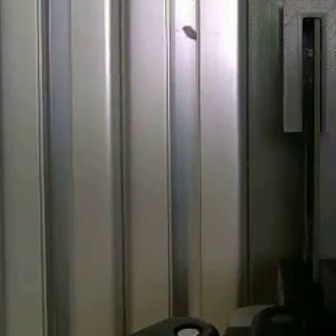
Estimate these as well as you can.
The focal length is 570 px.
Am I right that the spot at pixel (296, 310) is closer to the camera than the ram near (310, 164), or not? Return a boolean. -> True
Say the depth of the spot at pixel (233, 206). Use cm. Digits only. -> 18.2
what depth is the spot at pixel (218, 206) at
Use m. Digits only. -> 0.183
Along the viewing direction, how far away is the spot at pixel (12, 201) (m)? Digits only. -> 0.194
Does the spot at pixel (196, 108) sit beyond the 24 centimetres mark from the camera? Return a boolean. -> False
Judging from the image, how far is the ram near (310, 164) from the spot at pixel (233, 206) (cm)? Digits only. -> 3.0
